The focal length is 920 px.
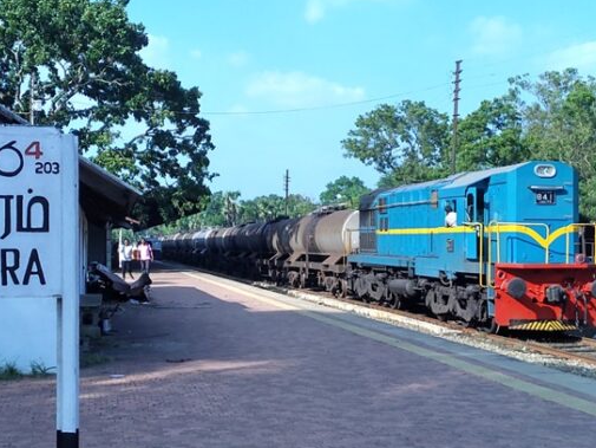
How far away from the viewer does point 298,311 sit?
22066mm

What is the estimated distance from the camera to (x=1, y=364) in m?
11.8

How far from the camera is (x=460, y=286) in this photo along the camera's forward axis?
62.7ft

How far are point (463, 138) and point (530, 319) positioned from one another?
44.9 m

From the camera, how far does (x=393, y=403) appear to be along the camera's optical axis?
10.00m

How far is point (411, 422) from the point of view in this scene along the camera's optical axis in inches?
354

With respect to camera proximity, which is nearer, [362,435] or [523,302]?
[362,435]

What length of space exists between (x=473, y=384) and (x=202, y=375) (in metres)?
3.40

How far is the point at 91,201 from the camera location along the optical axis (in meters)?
14.4

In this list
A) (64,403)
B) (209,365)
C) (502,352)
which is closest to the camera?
(64,403)

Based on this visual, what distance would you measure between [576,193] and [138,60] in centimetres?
2057

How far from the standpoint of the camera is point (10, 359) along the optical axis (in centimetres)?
1190

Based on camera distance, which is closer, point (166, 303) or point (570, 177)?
point (570, 177)

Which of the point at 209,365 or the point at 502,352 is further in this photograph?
the point at 502,352

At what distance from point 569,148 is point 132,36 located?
79.5 ft

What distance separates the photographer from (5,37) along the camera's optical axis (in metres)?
32.5

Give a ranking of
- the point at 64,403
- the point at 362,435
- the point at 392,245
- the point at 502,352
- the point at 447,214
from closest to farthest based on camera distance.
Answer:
the point at 64,403 → the point at 362,435 → the point at 502,352 → the point at 447,214 → the point at 392,245

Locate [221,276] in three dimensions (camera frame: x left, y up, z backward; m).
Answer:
(4.17, -2.80, -49.89)

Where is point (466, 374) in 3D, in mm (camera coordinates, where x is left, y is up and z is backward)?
(-2197, -1949, -12149)

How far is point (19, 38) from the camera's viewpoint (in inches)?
1286

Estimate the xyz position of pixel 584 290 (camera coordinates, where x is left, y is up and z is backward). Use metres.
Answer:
(-5.21, -1.19, -16.91)

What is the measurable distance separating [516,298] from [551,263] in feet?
3.15

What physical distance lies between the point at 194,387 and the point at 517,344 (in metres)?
7.97
